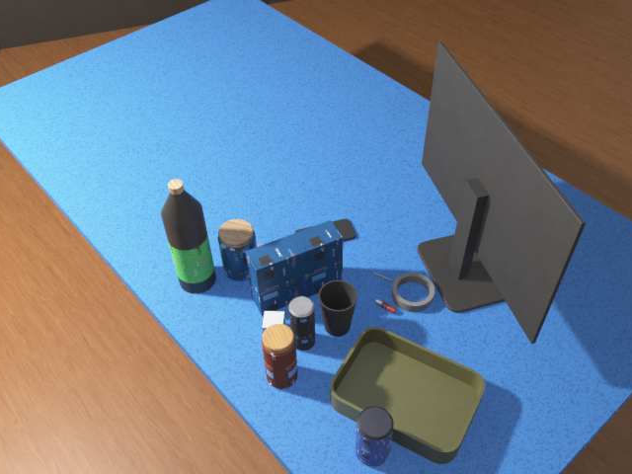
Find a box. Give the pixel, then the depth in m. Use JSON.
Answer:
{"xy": [294, 266], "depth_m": 1.420}

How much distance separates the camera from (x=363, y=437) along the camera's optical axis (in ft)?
3.857

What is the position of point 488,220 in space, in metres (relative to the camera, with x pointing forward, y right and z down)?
(1.376, 0.361, -0.034)

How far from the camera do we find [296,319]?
4.392 ft

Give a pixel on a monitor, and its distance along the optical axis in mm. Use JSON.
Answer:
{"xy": [493, 207], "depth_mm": 1341}

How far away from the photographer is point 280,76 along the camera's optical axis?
2.125 metres

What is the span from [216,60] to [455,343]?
1286 mm

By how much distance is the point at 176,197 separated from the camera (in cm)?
134.2

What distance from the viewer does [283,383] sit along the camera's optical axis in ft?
4.414

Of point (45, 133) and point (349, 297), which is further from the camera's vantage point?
point (45, 133)

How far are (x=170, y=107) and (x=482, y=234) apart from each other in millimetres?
1085

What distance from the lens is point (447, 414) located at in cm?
132.0

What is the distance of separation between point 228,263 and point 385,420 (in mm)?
535

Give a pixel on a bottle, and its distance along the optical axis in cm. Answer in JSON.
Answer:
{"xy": [188, 239], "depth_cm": 139.8}

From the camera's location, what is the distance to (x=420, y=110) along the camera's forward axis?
199.5cm

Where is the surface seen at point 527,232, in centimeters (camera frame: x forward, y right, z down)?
(122.6, 39.5, -0.8)

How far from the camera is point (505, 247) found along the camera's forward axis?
132.9cm

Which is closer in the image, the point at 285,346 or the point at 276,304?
the point at 285,346

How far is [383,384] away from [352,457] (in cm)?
17.1

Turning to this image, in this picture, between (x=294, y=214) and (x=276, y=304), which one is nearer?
(x=276, y=304)

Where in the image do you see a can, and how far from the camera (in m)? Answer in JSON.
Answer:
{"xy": [373, 435], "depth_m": 1.166}
